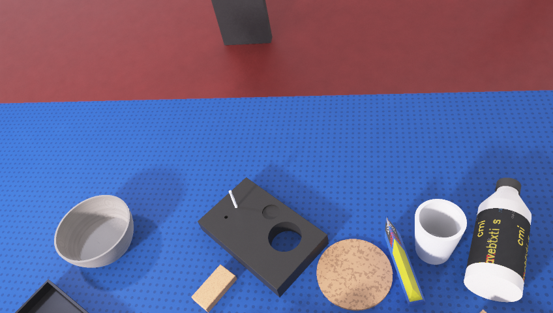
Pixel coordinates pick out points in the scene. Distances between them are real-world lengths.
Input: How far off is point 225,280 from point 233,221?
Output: 9 cm.
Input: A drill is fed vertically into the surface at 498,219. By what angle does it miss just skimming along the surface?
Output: 73°.
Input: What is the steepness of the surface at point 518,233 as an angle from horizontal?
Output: 29°.
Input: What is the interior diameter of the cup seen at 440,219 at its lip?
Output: 5 cm.
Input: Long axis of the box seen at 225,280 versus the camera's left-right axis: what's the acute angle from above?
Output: 51°.
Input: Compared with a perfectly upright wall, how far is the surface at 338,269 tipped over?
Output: 90°.
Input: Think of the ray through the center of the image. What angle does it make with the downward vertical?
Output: 41°.
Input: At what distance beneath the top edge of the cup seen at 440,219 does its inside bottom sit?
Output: 7 cm.
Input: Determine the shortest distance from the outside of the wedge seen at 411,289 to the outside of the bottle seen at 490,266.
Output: 5 cm.
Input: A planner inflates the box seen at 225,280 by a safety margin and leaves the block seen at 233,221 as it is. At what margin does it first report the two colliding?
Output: 2 cm.
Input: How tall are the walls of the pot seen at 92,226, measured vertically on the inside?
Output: 4 cm.
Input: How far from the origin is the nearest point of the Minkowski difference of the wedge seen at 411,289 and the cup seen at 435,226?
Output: 1 cm.
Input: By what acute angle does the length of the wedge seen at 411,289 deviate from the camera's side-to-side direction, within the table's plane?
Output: 82°.
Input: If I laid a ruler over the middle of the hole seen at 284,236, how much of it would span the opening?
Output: 5 cm.
